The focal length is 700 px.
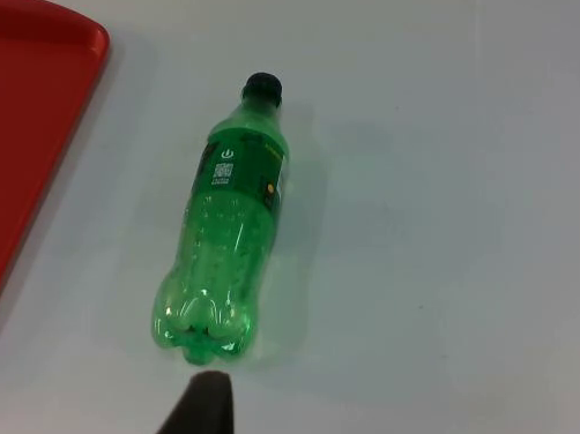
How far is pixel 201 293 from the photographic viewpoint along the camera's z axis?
411 mm

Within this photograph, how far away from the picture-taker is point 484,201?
52.7 cm

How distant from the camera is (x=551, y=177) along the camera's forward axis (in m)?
0.544

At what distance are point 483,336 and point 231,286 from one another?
16.3cm

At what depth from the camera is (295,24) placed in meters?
0.676

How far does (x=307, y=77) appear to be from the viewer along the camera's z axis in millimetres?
622

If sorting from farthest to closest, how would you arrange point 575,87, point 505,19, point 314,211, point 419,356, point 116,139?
1. point 505,19
2. point 575,87
3. point 116,139
4. point 314,211
5. point 419,356

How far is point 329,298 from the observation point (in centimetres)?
46.7

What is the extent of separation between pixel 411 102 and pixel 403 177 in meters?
0.091

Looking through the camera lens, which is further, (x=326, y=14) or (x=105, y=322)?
(x=326, y=14)

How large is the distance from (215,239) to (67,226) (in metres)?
0.136

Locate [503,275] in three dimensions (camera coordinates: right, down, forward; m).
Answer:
(0.143, 0.039, 0.482)

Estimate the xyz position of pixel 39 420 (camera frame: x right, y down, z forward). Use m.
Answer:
(-0.147, 0.120, 0.409)

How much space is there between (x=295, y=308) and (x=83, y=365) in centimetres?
13.8

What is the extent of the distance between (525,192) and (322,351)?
206 millimetres

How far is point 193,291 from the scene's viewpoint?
0.412m

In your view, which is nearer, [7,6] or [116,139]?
[116,139]

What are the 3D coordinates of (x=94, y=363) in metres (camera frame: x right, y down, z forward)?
(-0.122, 0.091, 0.434)

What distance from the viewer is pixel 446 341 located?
0.447 metres

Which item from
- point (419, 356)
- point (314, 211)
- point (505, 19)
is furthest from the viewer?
point (505, 19)

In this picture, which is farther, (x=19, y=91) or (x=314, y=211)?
(x=19, y=91)

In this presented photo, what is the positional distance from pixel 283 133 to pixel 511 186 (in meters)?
0.180

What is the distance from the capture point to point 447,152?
1.839 feet
